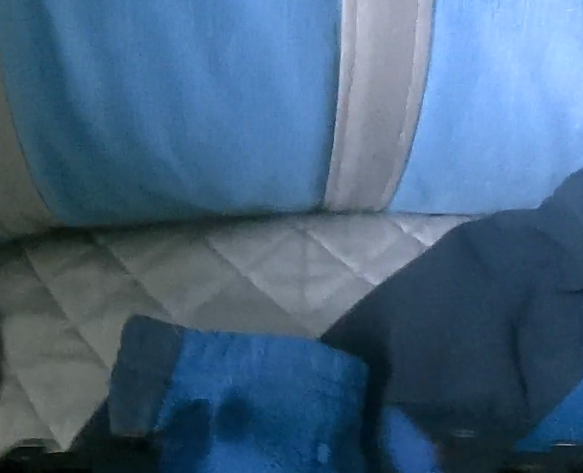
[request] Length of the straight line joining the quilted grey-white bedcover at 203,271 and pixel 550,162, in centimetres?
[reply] approx. 22.3 centimeters
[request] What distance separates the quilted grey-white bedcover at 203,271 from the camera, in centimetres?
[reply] approx. 27.1 centimeters
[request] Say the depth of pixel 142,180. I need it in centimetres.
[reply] approx. 26.5 centimeters
